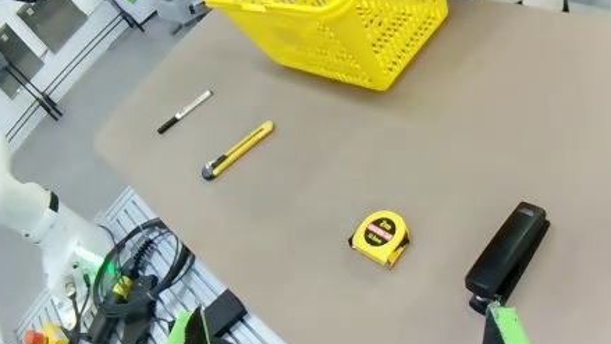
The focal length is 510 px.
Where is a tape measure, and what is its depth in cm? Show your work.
Pixel: (379, 237)
Opposite edges: (370, 257), (396, 213)
Size in the image = sqrt((396 - 370)^2 + (257 - 213)^2) = 51 px
Physical size ≈ 6.0 cm
Distance = focal length * physical size / size in the image = 510 * 6.0 / 51 = 60.0 cm
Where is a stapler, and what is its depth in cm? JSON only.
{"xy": [508, 248], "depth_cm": 46.3}
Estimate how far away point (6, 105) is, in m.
3.707
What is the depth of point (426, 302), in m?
0.517
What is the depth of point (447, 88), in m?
0.692
